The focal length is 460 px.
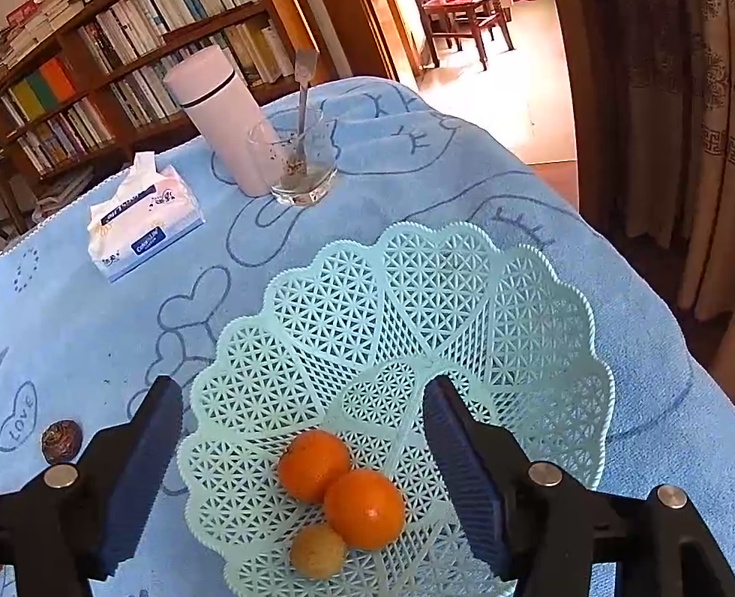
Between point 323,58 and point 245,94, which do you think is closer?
point 245,94

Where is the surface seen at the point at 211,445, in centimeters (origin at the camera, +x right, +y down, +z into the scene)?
(-8.4, 8.3, 23.7)

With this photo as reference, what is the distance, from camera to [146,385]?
1.083 ft

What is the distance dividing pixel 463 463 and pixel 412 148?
1.242 feet

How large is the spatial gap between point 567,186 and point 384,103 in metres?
1.255

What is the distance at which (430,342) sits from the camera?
0.903ft

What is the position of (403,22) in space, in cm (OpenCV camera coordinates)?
(25.2, -152.8, 225.1)

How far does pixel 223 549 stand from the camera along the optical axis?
187 mm

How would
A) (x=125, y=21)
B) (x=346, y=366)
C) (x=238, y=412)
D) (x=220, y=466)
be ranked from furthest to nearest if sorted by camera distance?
(x=125, y=21)
(x=346, y=366)
(x=238, y=412)
(x=220, y=466)

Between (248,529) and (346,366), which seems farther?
(346,366)

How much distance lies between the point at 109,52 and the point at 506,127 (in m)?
1.660

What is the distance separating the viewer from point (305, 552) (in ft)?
0.600

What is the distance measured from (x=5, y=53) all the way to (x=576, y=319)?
2104 mm

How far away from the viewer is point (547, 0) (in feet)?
10.089

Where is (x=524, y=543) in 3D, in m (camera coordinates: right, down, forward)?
(0.028, 0.042, 0.069)

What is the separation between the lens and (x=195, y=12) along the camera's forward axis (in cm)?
114.2

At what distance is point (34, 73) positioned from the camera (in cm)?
139.0

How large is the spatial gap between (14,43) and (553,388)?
6.611 ft

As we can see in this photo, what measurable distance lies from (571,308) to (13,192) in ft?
8.441

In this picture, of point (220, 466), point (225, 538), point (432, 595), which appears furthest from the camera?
point (220, 466)

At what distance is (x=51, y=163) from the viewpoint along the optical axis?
1.738 metres

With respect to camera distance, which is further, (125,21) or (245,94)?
(125,21)

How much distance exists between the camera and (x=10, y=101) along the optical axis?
1514 millimetres
